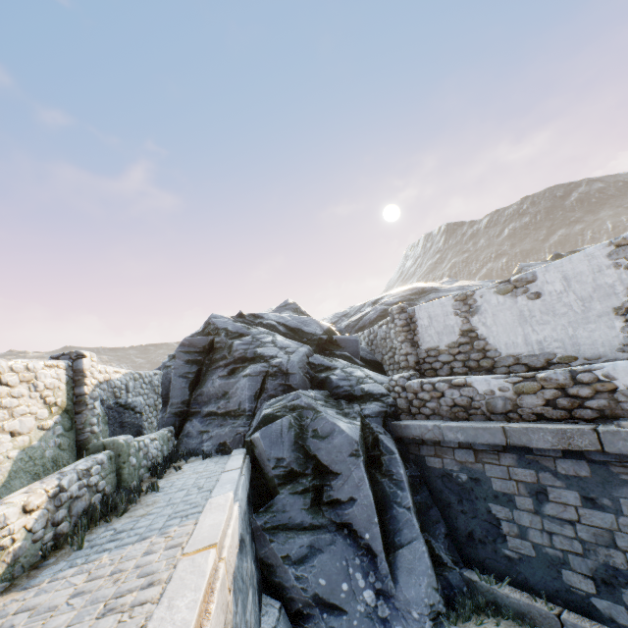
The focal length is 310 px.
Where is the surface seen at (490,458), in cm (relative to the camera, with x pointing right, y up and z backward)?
(365, -300, -651)

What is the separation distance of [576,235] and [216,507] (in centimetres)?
10394

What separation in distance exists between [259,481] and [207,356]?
5.17 meters

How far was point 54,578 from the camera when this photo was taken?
362cm

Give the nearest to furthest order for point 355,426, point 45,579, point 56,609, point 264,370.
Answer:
1. point 56,609
2. point 45,579
3. point 355,426
4. point 264,370

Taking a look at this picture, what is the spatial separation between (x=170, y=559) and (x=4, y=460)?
349 centimetres

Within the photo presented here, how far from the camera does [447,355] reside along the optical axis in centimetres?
842

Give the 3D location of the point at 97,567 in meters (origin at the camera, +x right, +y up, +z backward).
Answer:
(-2.53, -2.97, -3.67)

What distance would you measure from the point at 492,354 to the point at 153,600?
7.52 m

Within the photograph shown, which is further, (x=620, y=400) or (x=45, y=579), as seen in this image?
(x=620, y=400)

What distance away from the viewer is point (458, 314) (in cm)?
812

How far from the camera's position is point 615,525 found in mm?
4855

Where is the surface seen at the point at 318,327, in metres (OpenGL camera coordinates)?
(0.17, -0.52, -12.24)

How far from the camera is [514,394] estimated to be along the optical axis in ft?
20.5

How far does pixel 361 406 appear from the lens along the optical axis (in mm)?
8781

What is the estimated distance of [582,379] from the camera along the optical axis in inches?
212

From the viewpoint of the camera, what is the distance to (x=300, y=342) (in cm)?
1155

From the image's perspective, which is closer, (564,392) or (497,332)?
(564,392)

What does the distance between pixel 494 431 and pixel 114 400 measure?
9.21 meters

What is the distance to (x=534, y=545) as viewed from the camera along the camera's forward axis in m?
5.71

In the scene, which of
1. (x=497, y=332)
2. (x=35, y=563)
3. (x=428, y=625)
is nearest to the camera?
(x=35, y=563)

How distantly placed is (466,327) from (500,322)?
0.84 meters

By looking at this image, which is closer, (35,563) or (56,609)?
(56,609)
